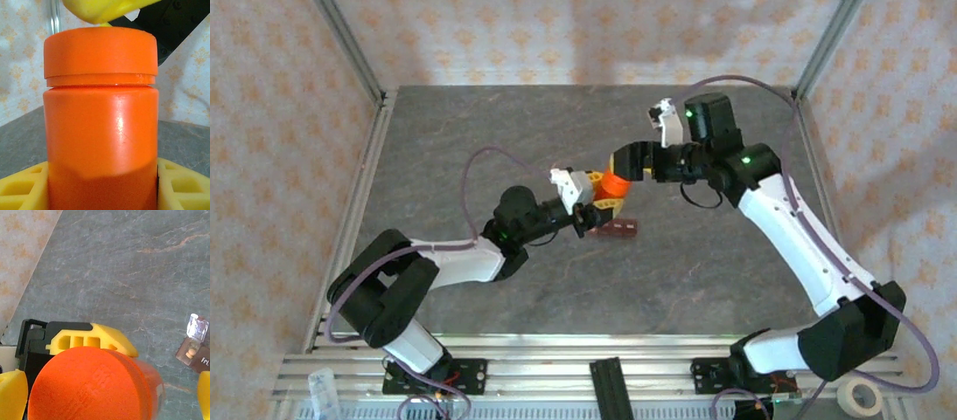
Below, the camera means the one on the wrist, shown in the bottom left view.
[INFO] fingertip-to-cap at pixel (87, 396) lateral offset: Left by 0.9 cm.
